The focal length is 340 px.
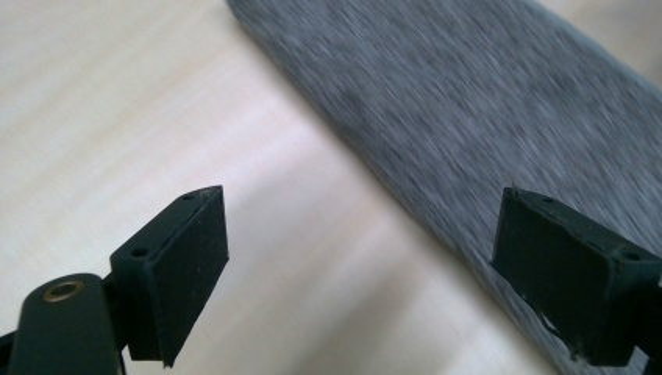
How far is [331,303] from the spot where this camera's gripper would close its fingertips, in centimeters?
4.4

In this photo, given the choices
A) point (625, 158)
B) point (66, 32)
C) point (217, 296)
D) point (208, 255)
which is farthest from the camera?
point (66, 32)

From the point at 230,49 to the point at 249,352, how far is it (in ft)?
0.48

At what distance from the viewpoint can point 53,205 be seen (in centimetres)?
14.5

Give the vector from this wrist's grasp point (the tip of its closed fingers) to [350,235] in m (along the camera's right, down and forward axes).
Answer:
(-0.001, 0.013, 0.030)

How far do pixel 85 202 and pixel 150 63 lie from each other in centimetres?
7.7

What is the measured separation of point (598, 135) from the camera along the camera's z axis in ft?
0.53

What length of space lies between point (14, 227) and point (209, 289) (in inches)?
4.58

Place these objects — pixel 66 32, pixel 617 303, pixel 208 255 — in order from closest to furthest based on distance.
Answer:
pixel 617 303 < pixel 208 255 < pixel 66 32

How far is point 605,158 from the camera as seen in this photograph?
0.16 m

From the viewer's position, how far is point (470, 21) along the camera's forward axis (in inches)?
7.47

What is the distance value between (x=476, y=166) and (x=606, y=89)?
8.4cm

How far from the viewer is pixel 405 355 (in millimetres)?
128

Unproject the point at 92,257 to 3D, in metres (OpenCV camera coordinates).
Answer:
(-0.098, 0.028, 0.138)

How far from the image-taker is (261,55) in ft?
0.58

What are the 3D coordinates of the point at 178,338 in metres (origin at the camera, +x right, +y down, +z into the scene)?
(-0.032, 0.032, 0.072)

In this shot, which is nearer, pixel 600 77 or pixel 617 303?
pixel 617 303

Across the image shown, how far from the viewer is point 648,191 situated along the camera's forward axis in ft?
0.49

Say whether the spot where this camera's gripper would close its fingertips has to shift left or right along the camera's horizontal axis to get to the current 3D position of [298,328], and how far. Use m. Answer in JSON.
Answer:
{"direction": "left", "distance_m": 0.022}

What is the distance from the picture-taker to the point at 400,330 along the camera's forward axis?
0.13 m

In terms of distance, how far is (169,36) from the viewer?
180 millimetres

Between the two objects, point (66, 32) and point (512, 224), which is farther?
point (66, 32)

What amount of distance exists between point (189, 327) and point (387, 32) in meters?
0.17

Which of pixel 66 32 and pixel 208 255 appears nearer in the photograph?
pixel 208 255

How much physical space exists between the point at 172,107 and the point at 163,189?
0.04m

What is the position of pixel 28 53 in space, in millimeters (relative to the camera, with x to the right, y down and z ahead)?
(-155, -69, 172)

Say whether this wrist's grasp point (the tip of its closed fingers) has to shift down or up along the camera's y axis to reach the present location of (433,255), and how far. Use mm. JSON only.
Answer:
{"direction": "down", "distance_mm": 21}
